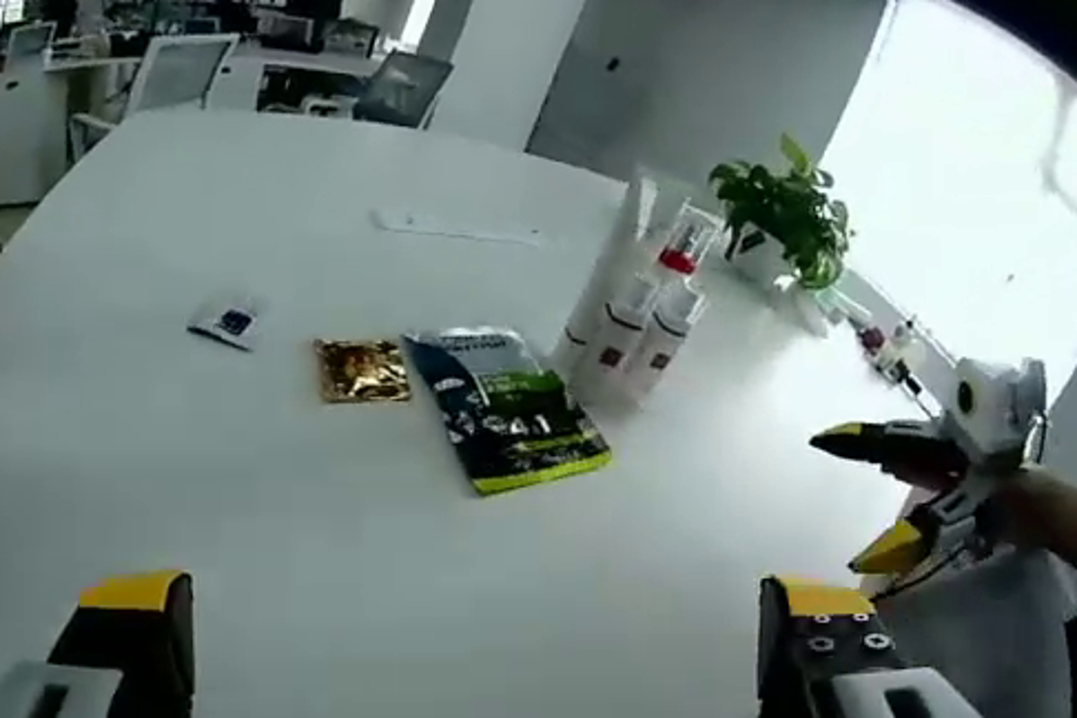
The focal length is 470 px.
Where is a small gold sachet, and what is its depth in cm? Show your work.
Location: (360, 371)
Edges: (320, 373), (407, 369)
Apparent span = √((407 - 320)² + (373 - 369)²) = 87 px
True span ≈ 6.3 cm
Distance from the camera = focal length × true span / apparent span = 470 × 6.3 / 87 = 34.0 cm
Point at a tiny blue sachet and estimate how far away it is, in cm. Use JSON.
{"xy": [227, 324], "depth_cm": 31.2}
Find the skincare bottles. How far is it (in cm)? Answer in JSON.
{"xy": [637, 313], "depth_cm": 32.4}
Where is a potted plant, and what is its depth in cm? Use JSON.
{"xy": [787, 209], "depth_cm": 81.5}
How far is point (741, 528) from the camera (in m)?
0.317
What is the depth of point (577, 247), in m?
0.668
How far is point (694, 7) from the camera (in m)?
2.187
